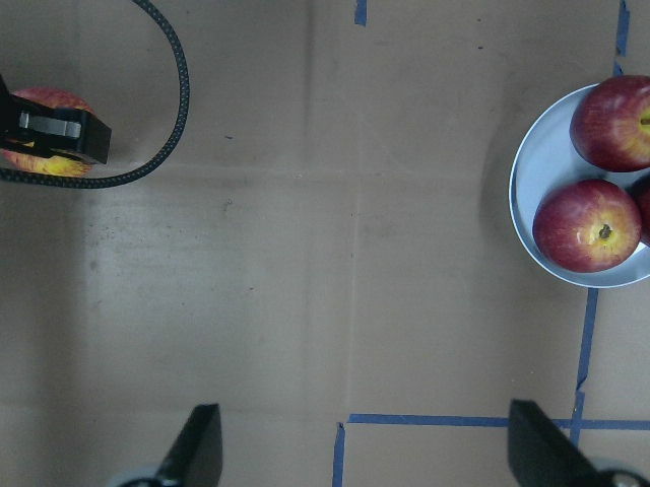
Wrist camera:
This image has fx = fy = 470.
Check: the spot at pixel [446, 103] nearer than 20 centimeters to camera?
A: Yes
B: No
B
Guess how far the spot at pixel [401, 114] is from the lens.
A: 42.6 centimeters
B: 23.4 centimeters
A
Taking depth into account, what's the distance between the spot at pixel [401, 114] and the spot at pixel [28, 370]?
A: 66.2 centimeters
B: 28.2 centimeters
C: 18.4 centimeters
D: 43.2 centimeters
D
What's the z-distance of the spot at pixel [635, 417] from the camera?
A: 22.7 centimeters
B: 47.1 centimeters
C: 11.0 centimeters
B
Tell me if the spot at pixel [28, 370] is nearer to the camera than 30 centimeters.
A: Yes
B: No
B
How far into the scene is the spot at pixel [169, 22], counting from the camera?
A: 12.0 centimeters
B: 41.2 centimeters
C: 22.3 centimeters
B
Less than 25 centimeters from the camera: is that where the spot at pixel [492, 352] is?
A: Yes
B: No
B
